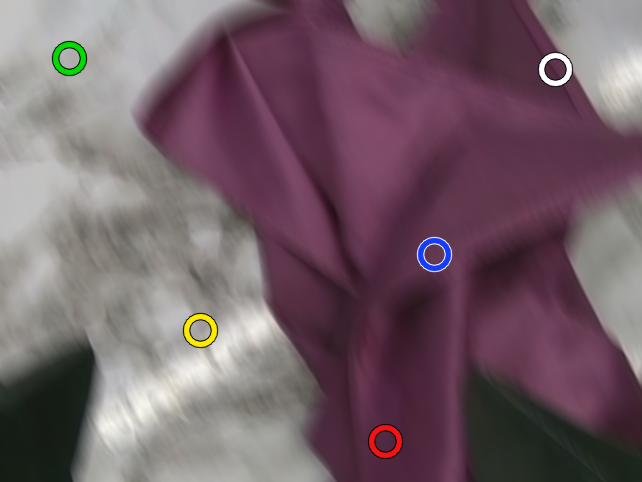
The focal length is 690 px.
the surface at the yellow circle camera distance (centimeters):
34.0
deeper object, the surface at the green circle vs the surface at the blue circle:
surface at the green circle
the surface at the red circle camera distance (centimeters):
29.2
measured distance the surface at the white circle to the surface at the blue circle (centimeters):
14.3
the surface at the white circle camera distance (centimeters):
35.9
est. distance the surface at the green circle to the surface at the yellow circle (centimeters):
15.7
